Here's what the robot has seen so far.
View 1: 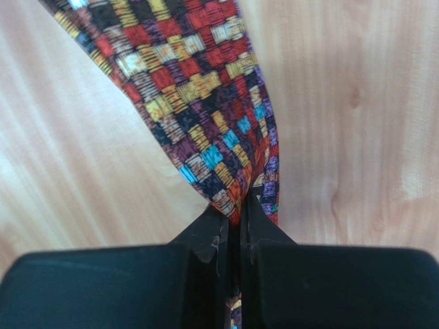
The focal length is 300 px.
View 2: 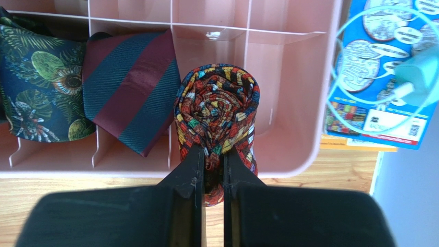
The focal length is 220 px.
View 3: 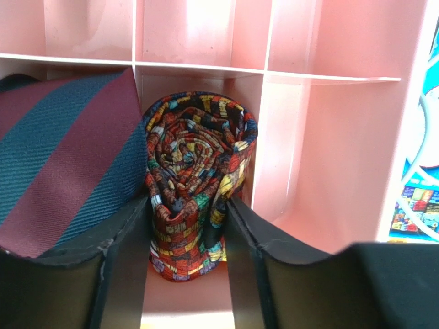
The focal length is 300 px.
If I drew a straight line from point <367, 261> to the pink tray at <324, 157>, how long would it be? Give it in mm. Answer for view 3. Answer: 168
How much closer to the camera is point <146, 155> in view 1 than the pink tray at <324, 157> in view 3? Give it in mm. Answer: 50
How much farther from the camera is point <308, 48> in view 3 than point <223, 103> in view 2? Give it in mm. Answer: 74
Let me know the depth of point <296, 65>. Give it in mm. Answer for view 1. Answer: 128
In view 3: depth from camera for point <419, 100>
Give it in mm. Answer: 172
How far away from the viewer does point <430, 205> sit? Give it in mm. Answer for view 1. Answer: 166
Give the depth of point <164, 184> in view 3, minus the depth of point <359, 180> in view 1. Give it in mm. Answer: -26
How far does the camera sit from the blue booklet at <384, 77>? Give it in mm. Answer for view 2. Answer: 211
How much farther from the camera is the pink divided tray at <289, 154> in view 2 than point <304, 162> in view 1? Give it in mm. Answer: 55
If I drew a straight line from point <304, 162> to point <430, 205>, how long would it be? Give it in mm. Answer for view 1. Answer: 87
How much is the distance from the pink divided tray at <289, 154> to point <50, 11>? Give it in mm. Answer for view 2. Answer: 260
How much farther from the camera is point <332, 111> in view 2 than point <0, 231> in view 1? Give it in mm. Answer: 32
